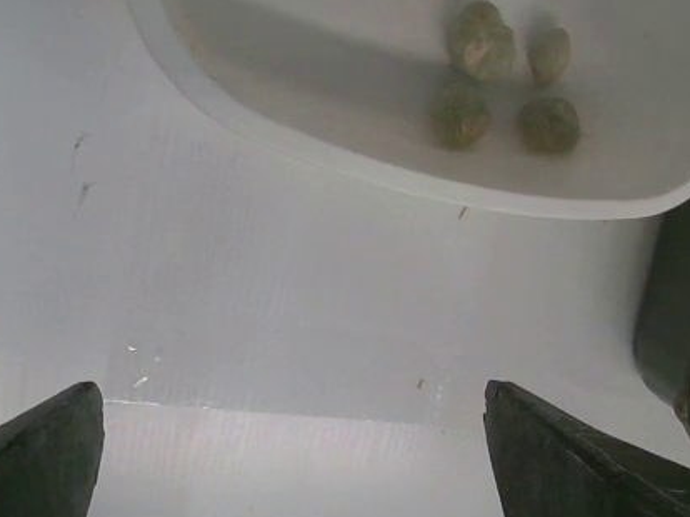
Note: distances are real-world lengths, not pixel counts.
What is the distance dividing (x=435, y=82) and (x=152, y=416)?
20.5 centimetres

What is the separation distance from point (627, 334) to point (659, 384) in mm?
38

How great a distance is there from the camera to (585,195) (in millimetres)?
279

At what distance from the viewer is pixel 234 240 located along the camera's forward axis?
294 mm

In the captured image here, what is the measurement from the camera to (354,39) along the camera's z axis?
29.6 cm

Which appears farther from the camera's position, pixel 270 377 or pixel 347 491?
pixel 347 491

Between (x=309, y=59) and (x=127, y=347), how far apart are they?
0.491ft

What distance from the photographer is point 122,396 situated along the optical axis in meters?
0.286

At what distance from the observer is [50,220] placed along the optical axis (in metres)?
0.259

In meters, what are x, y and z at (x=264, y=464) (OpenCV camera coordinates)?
(-0.041, 0.106, 0.324)

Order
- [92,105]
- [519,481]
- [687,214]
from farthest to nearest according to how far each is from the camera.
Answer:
1. [687,214]
2. [92,105]
3. [519,481]

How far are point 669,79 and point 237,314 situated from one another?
0.233 m

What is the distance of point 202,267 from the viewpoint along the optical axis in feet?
0.951

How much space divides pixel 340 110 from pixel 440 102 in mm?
47

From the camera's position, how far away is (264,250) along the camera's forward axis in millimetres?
301

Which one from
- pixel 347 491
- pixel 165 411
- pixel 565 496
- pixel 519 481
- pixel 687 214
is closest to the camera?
pixel 565 496

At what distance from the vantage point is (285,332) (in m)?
0.314

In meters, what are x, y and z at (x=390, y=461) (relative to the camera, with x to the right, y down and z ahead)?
(0.026, 0.113, 0.357)

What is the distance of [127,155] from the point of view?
10.53 inches

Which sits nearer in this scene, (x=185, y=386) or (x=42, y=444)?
(x=42, y=444)

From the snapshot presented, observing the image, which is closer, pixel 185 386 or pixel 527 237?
pixel 185 386

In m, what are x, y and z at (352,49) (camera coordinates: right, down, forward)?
(0.003, -0.092, 0.297)

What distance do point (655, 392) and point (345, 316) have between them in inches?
8.27
